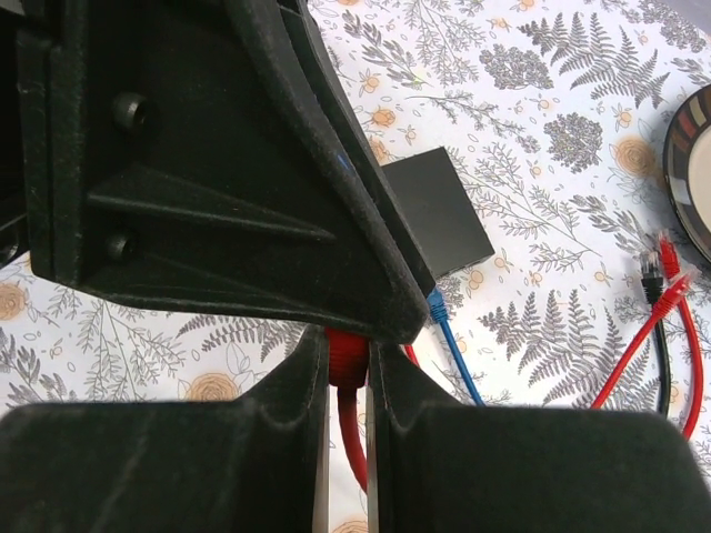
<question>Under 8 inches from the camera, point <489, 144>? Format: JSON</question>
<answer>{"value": false}</answer>
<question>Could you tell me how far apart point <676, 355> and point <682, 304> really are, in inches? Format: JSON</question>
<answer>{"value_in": 1.7}</answer>
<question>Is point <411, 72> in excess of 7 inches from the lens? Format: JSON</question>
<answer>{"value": true}</answer>
